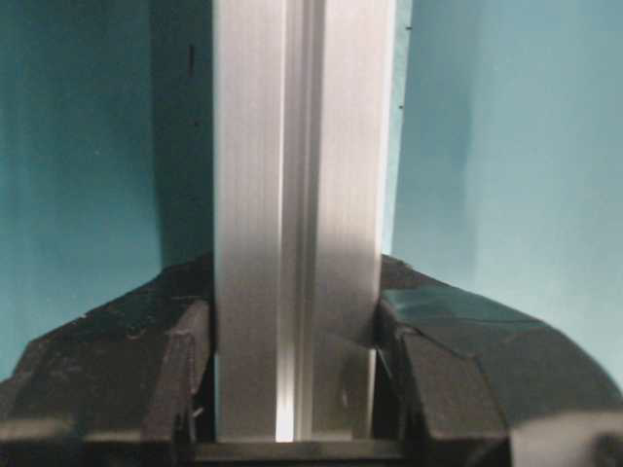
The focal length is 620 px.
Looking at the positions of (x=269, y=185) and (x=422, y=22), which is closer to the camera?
(x=269, y=185)

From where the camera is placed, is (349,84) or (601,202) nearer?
(349,84)

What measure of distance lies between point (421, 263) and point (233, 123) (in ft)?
0.28

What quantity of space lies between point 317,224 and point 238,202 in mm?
14

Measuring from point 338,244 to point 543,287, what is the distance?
89mm

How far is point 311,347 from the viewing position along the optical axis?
11.3 centimetres

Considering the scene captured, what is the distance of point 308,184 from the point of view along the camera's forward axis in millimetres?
110

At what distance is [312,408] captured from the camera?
0.12 metres

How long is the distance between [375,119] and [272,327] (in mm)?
41

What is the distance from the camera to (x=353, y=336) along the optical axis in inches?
4.44

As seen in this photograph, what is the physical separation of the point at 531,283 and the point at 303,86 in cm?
10.0

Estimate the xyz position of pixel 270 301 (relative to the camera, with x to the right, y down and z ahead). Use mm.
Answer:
(-5, 13, 112)

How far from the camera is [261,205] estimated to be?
109mm

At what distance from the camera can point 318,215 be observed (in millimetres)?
108

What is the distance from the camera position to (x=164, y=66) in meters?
0.16

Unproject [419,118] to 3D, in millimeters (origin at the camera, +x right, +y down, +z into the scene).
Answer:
(31, -29, 162)

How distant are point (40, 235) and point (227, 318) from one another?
80 mm

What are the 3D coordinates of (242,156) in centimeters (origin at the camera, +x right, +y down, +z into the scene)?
(-1.0, -1.3, 10.7)

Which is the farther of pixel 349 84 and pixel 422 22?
pixel 422 22

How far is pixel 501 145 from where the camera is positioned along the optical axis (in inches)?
6.50

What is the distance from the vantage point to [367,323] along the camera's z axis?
0.11 meters
